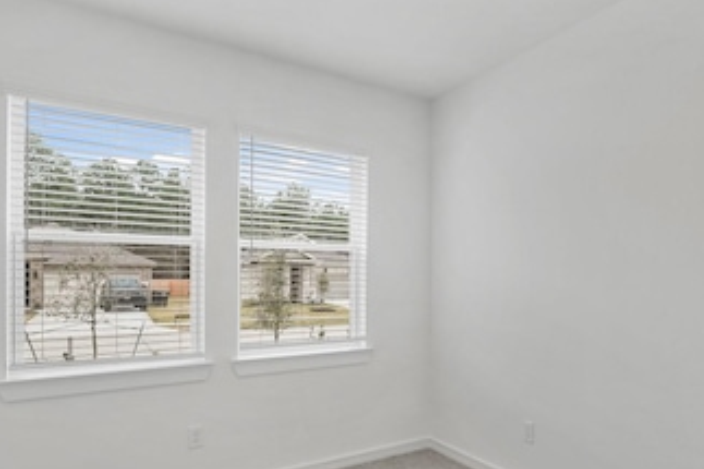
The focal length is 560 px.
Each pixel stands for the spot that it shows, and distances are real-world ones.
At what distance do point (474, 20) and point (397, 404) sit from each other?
246 cm

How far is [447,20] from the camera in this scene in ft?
9.40

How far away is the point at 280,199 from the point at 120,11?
1216 mm

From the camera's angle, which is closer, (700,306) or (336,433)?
(700,306)

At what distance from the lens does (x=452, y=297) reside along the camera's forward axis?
3686 millimetres

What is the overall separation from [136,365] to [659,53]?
2.96 meters

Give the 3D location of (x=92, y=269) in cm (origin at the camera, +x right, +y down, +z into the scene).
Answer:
(-126, 20, 308)

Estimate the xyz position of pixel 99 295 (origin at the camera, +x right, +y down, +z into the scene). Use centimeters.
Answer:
(-124, 33, 309)

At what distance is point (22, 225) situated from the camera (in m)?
2.93

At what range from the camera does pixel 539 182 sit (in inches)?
117

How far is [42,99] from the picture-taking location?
2.98m

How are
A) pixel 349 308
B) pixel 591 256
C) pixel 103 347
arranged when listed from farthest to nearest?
pixel 349 308 > pixel 103 347 > pixel 591 256

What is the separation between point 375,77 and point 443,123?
1.83 feet

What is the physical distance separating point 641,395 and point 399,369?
5.92ft

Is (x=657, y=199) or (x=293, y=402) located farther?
(x=293, y=402)

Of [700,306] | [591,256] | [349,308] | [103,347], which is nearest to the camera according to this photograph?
[700,306]

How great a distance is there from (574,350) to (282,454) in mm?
1850

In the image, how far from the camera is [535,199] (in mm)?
3004

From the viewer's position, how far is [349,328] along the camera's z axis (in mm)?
3779

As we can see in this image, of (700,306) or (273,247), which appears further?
(273,247)

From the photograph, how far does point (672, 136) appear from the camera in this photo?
223 centimetres

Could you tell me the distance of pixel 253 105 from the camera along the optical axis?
3.43 meters

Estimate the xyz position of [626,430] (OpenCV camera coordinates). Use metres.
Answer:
(1.29, 0.92, 2.35)
